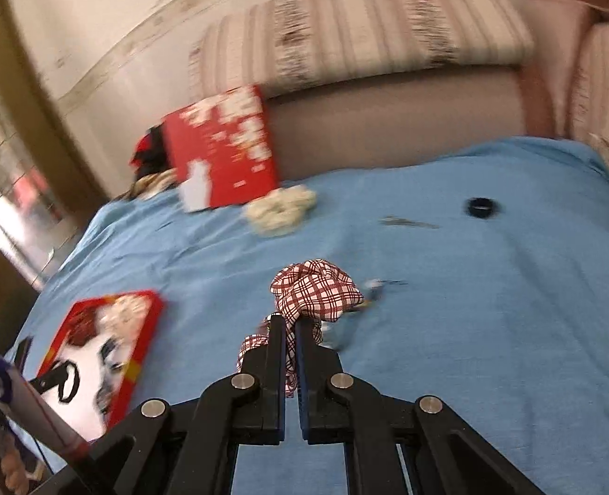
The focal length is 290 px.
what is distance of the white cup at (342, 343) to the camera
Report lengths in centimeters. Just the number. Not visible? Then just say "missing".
missing
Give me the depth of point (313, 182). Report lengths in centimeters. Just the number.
57.8
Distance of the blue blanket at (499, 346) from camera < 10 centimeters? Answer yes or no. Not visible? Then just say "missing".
No.
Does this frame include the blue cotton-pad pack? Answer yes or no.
No.
